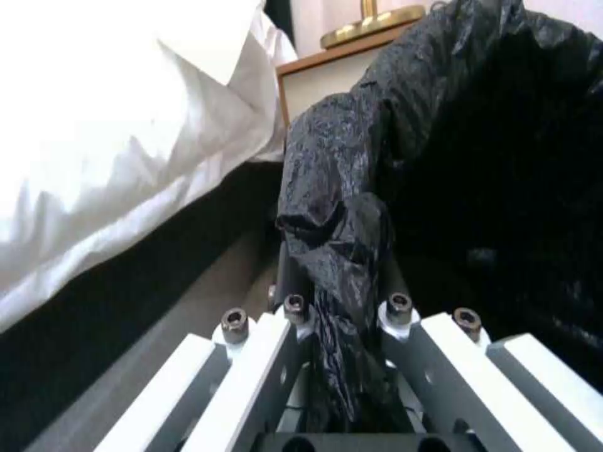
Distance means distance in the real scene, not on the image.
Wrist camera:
Point (485, 194) lies at a distance from point (57, 181) of about 390 mm.
From the viewpoint, point (485, 194) is farther than point (525, 72) by approximately 48 mm.
Weighing point (79, 88) against point (248, 189) for camera distance, the nearer is point (79, 88).
The scene depth at point (57, 181) is 313 mm.
From the viewpoint of this photo, point (31, 337) is 337 mm away.
Seen from the camera, point (29, 59) lies at a depth of 318 mm.
